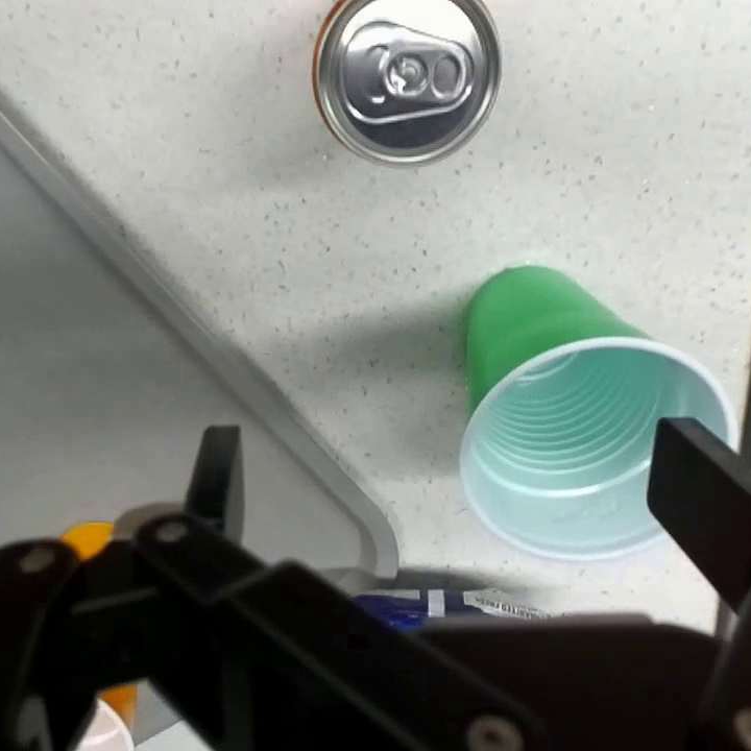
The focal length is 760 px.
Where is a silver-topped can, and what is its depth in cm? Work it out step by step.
Pixel: (406, 79)
Endpoints: (314, 82), (498, 82)
Size in the image = 498 - 314 = 184 px
Real size ~ 5.4 cm
Depth = focal length * real size / size in the image = 760 * 5.4 / 184 = 22.3 cm
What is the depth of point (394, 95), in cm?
22.6
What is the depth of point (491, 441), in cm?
31.8
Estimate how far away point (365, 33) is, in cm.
21.9
